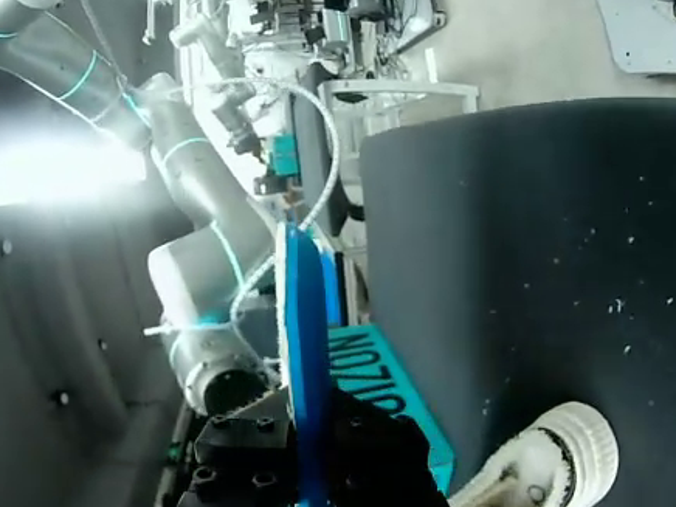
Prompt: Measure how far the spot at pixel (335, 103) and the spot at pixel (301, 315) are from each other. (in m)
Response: 1.31 meters

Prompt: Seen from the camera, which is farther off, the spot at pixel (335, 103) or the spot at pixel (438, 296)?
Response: the spot at pixel (335, 103)

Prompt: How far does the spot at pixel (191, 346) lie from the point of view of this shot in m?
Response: 0.35 meters

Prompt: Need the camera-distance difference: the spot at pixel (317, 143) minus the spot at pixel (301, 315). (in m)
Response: 1.12 meters

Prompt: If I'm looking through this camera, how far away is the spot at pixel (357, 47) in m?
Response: 2.61 meters

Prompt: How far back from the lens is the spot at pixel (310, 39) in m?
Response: 2.69 meters

